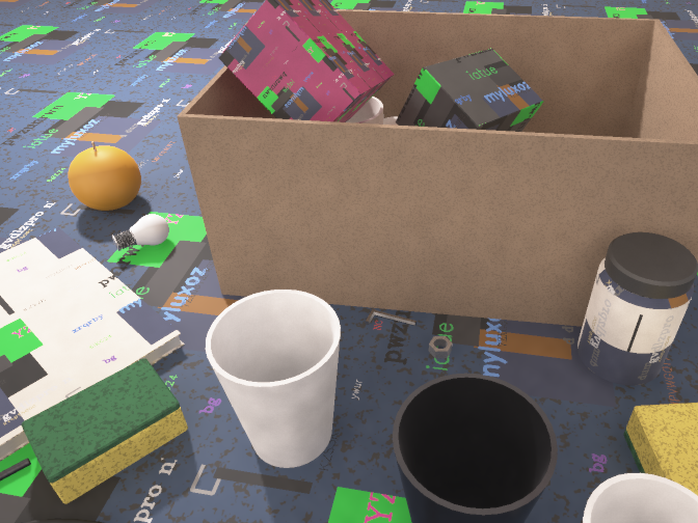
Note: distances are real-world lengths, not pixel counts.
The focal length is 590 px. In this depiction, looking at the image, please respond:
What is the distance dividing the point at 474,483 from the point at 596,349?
13.6 centimetres

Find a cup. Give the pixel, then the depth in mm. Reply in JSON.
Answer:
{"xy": [473, 450], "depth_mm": 357}

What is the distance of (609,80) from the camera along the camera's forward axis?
0.60m

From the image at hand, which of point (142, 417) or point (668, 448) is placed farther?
point (142, 417)

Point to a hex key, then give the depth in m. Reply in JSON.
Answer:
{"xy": [388, 317], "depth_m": 0.496}

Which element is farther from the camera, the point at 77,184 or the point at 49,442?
the point at 77,184

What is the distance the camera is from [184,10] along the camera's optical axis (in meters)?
1.21

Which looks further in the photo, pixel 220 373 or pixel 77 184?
pixel 77 184

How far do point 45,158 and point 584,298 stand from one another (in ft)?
2.12

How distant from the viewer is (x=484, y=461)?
357mm

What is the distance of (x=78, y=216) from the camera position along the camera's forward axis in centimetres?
64.3

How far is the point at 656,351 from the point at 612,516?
0.15m

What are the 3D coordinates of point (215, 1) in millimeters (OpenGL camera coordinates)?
(-276, 541, -1251)

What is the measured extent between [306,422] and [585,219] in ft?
0.79

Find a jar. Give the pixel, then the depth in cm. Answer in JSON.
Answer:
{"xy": [636, 307], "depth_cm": 37.8}

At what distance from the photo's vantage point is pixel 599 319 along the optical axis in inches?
16.04

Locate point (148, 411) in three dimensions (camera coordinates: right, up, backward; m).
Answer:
(-0.132, -0.099, -0.400)

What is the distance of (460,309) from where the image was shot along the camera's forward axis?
49.2cm

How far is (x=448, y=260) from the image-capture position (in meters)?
0.46

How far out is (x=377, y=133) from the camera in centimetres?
40.5
